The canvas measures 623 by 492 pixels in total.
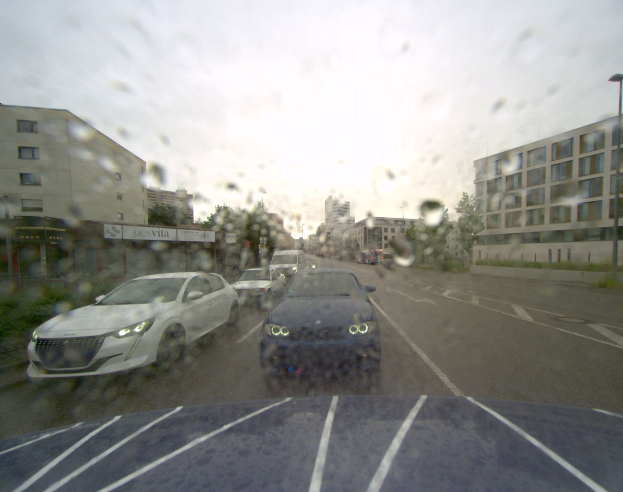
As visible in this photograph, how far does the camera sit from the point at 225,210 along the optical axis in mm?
47854

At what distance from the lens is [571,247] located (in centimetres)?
3570

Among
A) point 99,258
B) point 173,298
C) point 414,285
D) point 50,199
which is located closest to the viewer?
point 173,298

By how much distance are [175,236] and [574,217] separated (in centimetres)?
5111

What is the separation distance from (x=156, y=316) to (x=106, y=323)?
0.61 meters

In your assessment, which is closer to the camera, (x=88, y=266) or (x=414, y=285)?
(x=414, y=285)

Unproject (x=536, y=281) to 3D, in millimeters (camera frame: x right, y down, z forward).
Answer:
(13872, 2184, 14590)

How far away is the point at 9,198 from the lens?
3081 cm

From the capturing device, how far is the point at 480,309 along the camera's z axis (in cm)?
755

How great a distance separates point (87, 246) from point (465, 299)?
20561 millimetres

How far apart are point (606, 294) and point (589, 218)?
3727 centimetres

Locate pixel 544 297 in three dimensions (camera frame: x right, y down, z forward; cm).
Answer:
(929, 204, 932)

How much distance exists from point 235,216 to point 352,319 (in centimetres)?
4384

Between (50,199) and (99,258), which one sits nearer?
(99,258)

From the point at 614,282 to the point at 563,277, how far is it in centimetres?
312

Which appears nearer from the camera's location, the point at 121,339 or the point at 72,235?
the point at 121,339

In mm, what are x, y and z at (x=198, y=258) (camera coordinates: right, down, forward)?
(-9359, 1178, 23107)

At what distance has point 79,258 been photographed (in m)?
17.5

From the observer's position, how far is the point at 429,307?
8498mm

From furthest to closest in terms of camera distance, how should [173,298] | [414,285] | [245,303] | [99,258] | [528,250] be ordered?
1. [528,250]
2. [99,258]
3. [414,285]
4. [245,303]
5. [173,298]

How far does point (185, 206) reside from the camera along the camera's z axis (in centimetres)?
7882

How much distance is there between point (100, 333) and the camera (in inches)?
146

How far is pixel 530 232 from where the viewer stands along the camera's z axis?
40648 mm
